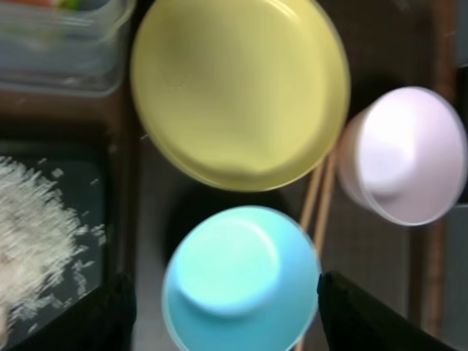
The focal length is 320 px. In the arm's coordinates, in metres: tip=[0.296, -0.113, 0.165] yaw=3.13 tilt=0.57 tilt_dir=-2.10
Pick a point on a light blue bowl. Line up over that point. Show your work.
Light blue bowl: pixel (240, 295)
Where the gripper would land: (160, 223)
Gap right in the picture ≈ 0.069 m
Gap up in the picture ≈ -0.064 m
Picture right, in the arm's axes = (cos(yaw), sin(yaw)) = (cos(3.13), sin(3.13)) = (-1.000, 0.012)
Picture up, in the arm's axes = (-sin(yaw), cos(yaw)) = (-0.012, -1.000)
Move = gap right × picture right + gap up × picture up = 0.069 × (-1.000, 0.012) + (-0.064) × (-0.012, -1.000) = (-0.068, 0.065) m
Target = tip + move = (0.296, -0.113) + (-0.068, 0.065) = (0.228, -0.048) m
Length of the move = √((-0.068)² + 0.065²) = 0.094 m
Lined up already (within 0.02 m)? 0.094 ≥ 0.02, so no
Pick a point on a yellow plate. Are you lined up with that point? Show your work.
Yellow plate: pixel (240, 84)
Where the gripper would land: (160, 223)
Gap right in the picture ≈ 0.066 m
Gap up in the picture ≈ 0.120 m
Picture right, in the arm's axes = (cos(yaw), sin(yaw)) = (cos(3.13), sin(3.13)) = (-1.000, 0.012)
Picture up, in the arm's axes = (-sin(yaw), cos(yaw)) = (-0.012, -1.000)
Move = gap right × picture right + gap up × picture up = 0.066 × (-1.000, 0.012) + 0.120 × (-0.012, -1.000) = (-0.067, -0.119) m
Target = tip + move = (0.296, -0.113) + (-0.067, -0.119) = (0.229, -0.232) m
Length of the move = √((-0.067)² + (-0.119)²) = 0.137 m
Lined up (within 0.02 m)? 0.137 ≥ 0.02, so no
